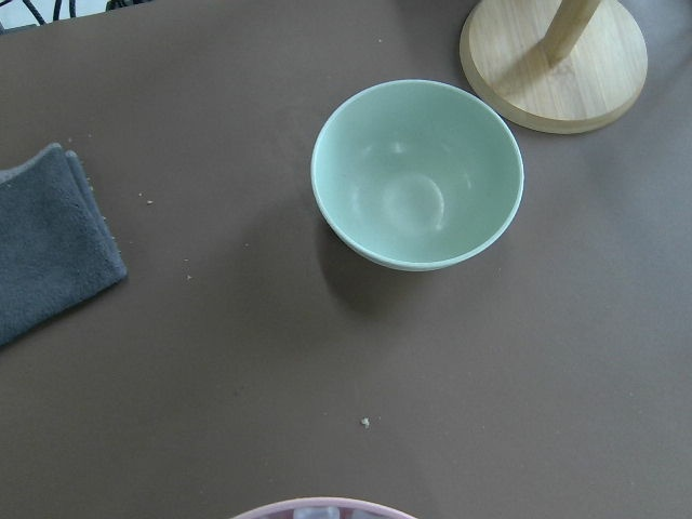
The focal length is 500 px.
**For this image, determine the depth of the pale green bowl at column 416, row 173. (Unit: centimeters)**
36.3 cm

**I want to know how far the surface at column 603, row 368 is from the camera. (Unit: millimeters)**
331 mm

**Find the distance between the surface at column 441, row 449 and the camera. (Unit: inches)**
12.4 in

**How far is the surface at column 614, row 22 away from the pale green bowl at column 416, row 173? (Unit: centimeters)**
21.8 cm

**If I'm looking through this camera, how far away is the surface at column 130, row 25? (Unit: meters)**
0.424 m

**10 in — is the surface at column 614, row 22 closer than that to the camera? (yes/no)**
no

